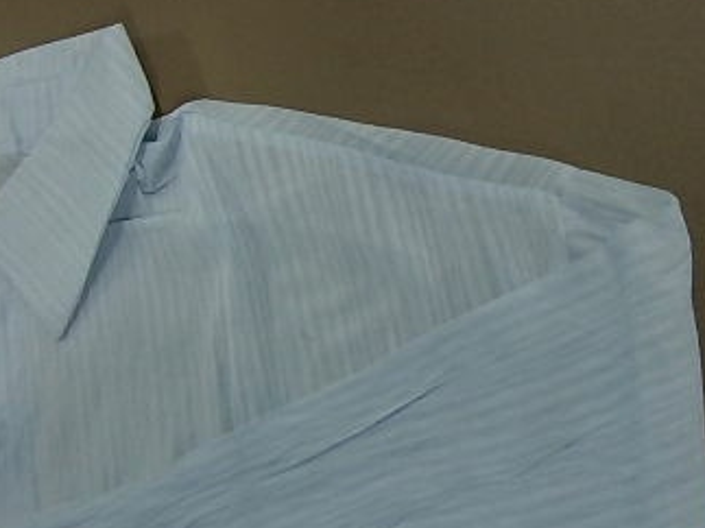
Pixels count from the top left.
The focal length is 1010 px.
Question: Which is farther out, the point at (x=470, y=463) or the point at (x=84, y=345)?
Answer: point at (x=84, y=345)

